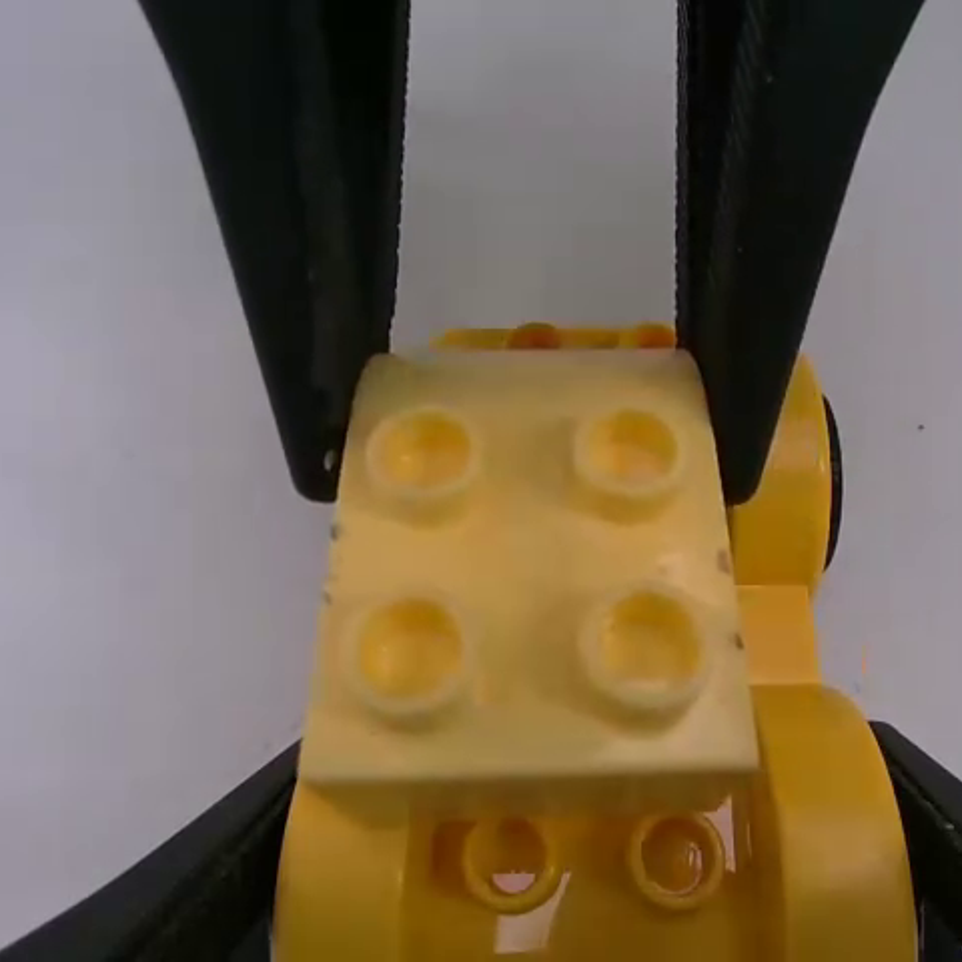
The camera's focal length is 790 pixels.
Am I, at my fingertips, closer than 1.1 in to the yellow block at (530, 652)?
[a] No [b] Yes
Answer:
a
